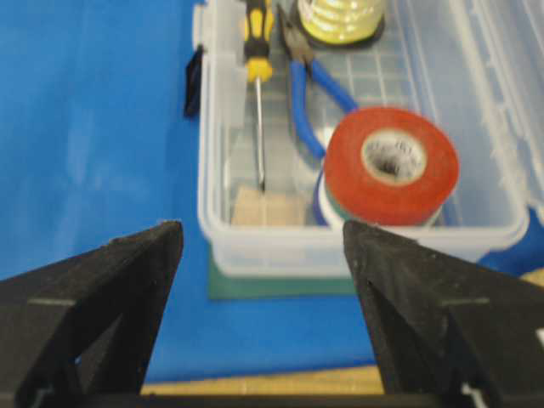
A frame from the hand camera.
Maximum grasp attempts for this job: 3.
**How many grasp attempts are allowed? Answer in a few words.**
3 attempts at most

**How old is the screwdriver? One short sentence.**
I can't tell its age from the photo.

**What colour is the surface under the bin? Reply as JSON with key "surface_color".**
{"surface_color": "blue"}

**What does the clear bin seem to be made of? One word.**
Plastic

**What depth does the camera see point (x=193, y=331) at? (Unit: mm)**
344 mm

